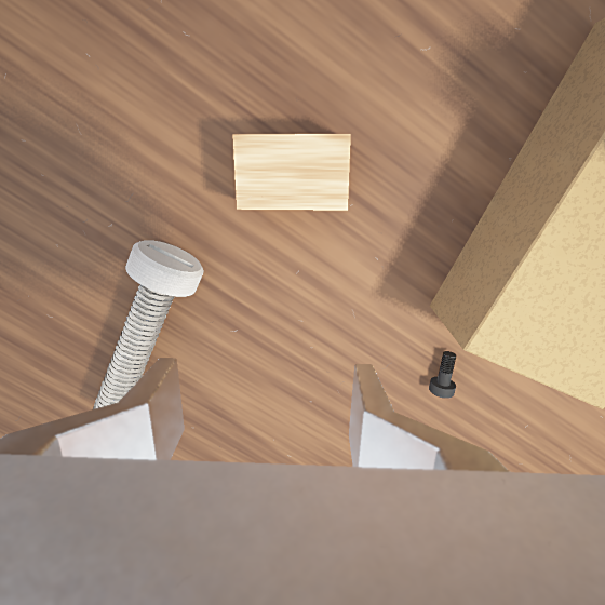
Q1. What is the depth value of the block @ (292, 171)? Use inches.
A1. 7.0 in

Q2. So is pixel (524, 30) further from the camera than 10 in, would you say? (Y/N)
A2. N

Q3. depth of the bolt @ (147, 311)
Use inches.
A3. 8.3 in

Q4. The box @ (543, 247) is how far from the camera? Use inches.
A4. 6.2 in

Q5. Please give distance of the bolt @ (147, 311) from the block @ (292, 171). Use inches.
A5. 4.3 in

